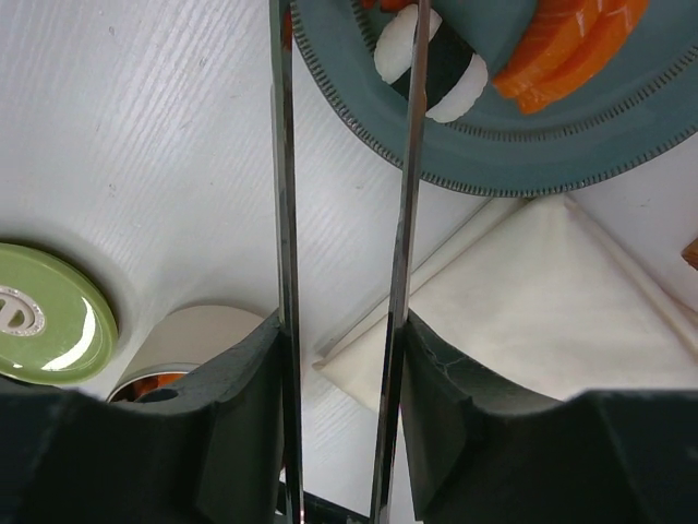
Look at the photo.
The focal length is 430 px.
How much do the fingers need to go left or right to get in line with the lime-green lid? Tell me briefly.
About 7.5 inches left.

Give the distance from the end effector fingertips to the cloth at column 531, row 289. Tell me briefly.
5.8 inches.

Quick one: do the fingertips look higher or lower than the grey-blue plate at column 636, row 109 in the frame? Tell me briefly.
In the frame, the fingertips appear lower than the grey-blue plate at column 636, row 109.

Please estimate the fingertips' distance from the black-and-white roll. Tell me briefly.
I estimate 4.1 inches.

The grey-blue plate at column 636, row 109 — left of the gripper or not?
no

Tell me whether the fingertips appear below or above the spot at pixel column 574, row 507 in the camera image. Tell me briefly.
The fingertips appear above the spot at pixel column 574, row 507 in the camera image.

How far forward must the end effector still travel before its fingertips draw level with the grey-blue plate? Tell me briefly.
3.9 inches forward.

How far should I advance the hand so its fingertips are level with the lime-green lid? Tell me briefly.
About 2.6 inches along the axis.

